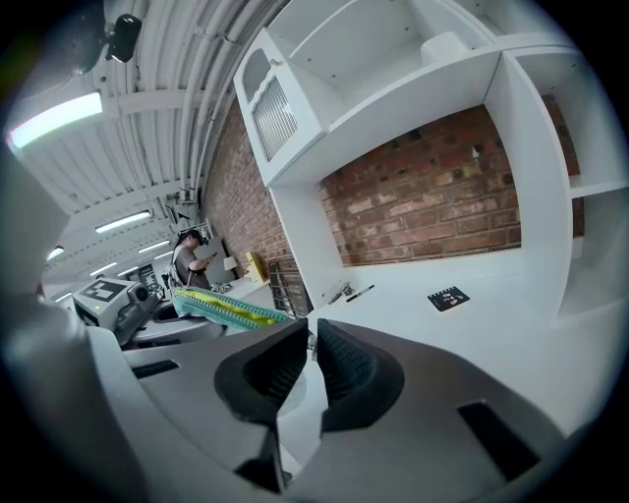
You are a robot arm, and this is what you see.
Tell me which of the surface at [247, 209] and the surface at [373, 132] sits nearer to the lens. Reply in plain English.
Comparing how far the surface at [247, 209] and the surface at [373, 132] are from the camera, the nearer is the surface at [373, 132].

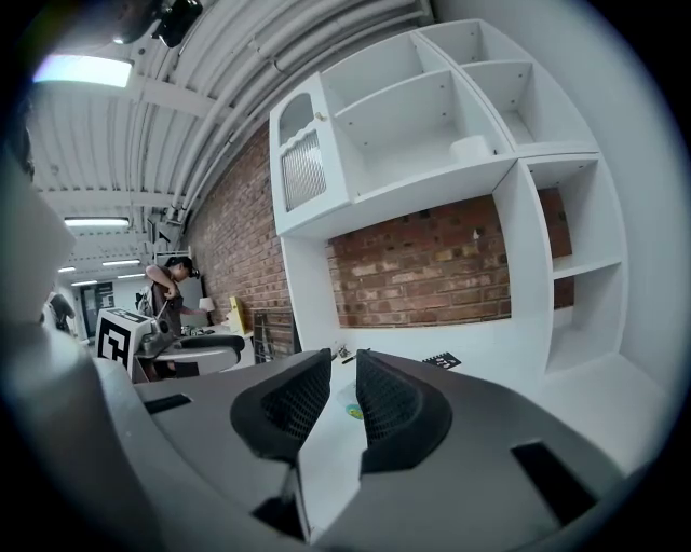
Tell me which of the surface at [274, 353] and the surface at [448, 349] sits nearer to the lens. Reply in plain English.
Comparing how far the surface at [274, 353] and the surface at [448, 349] are from the camera, the nearer is the surface at [448, 349].

